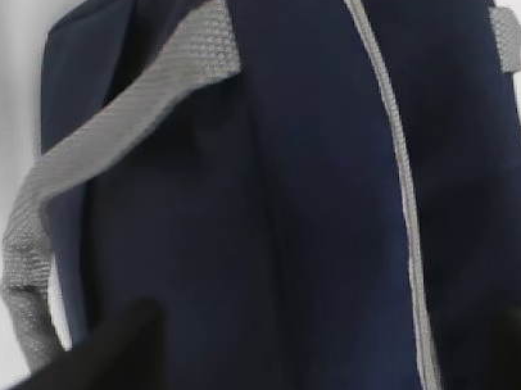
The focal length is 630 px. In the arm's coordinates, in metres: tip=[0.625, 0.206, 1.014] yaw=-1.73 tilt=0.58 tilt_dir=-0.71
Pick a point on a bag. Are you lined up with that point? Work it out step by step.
Bag: at (284, 157)
Where the gripper would land: (311, 354)
Gap right in the image ≈ -0.008 m
Gap up in the image ≈ 0.040 m
Image right, in the arm's axes = (cos(yaw), sin(yaw)) = (cos(-1.73), sin(-1.73)) = (-0.159, -0.987)
Image up, in the arm's axes = (-sin(yaw), cos(yaw)) = (0.987, -0.159)
Move = gap right × image right + gap up × image up = -0.008 × (-0.159, -0.987) + 0.040 × (0.987, -0.159) = (0.041, 0.002) m
New position = tip + move = (0.625, 0.206) + (0.041, 0.002) = (0.666, 0.208) m
Length of the move = √(0.041² + 0.002²) = 0.041 m
Lined up (within 0.02 m)? 0.041 ≥ 0.02, so no
